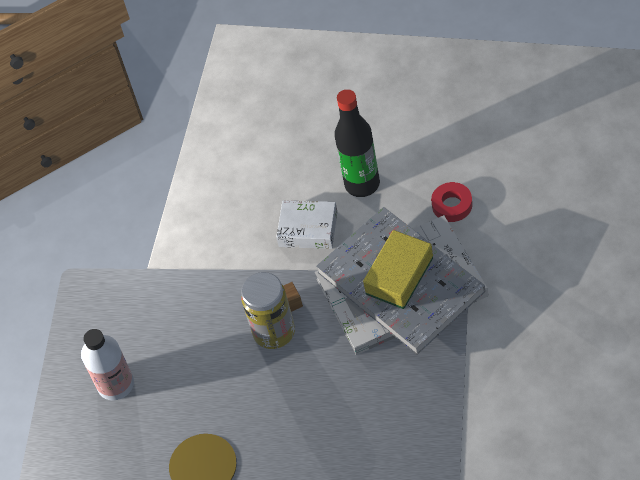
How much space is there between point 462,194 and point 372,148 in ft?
0.553

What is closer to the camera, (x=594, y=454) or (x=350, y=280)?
(x=594, y=454)

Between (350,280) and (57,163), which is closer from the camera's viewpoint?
(350,280)

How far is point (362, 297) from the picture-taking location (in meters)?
2.576

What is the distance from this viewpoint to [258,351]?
259.7cm

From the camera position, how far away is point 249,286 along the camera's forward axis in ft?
8.234

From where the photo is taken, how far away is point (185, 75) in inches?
163.03

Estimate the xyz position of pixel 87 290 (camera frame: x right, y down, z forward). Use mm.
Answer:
(-381, 83, 2702)

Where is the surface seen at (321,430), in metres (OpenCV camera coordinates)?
(0.002, 0.289, 2.506)

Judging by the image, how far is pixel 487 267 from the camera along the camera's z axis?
2.631 m

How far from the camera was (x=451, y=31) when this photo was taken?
161.77 inches

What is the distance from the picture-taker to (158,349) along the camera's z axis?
262.2cm

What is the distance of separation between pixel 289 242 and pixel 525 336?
1.370 feet

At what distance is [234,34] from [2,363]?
45.55 inches

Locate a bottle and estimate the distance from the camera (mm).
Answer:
(106, 365), 2497 mm

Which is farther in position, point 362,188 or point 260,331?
point 362,188

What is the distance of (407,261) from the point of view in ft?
8.380

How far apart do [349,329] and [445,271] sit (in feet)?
0.577
